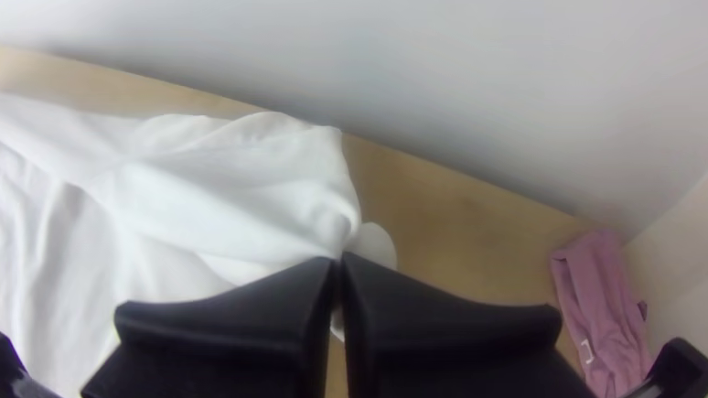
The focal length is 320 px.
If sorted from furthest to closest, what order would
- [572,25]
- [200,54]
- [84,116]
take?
1. [200,54]
2. [572,25]
3. [84,116]

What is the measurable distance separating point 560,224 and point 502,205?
102 mm

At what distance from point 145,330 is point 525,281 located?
326 millimetres

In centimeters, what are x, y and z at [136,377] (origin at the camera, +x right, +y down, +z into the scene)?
(-3.2, 2.8, 3.3)

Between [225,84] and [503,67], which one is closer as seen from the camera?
[503,67]

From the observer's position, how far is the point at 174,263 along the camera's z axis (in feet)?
0.62

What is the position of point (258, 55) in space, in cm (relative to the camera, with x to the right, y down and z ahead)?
(-13.1, -19.7, 38.6)

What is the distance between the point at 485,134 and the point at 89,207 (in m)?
0.48

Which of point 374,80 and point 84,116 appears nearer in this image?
point 84,116

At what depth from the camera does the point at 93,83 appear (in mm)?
268

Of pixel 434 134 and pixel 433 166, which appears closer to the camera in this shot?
pixel 433 166

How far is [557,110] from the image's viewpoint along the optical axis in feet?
1.19

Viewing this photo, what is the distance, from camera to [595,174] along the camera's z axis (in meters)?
0.43

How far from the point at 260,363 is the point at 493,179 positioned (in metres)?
0.52

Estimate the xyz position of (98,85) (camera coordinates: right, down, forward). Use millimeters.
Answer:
(-310, -133, 268)

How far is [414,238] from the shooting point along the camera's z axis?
0.904 ft

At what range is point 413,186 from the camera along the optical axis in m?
0.31

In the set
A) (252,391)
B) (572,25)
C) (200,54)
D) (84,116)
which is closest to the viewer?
(252,391)

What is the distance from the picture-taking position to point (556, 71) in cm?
31.9

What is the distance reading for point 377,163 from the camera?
314 mm

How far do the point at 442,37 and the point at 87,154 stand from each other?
0.39 meters

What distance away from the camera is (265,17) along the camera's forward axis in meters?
0.34

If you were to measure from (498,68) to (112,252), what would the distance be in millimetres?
448
